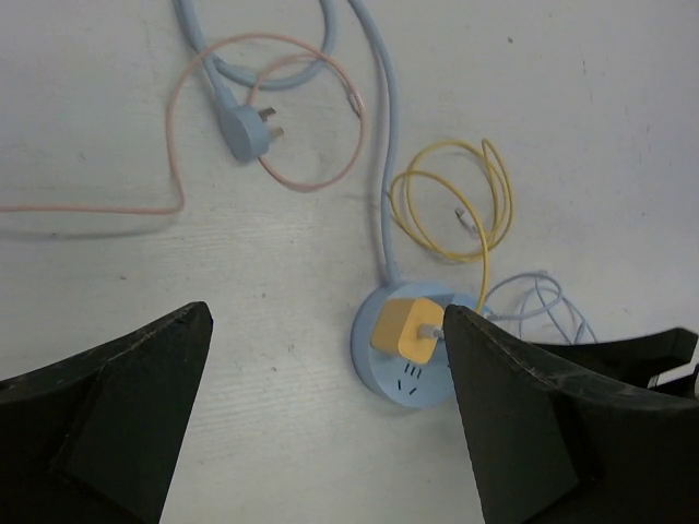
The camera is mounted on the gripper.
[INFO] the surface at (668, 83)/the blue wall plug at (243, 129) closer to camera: blue wall plug at (243, 129)
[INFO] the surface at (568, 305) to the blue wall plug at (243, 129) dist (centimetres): 37.3
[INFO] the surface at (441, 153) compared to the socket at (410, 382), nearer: socket at (410, 382)
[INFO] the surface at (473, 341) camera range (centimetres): 11.7
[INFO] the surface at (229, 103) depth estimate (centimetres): 30.7
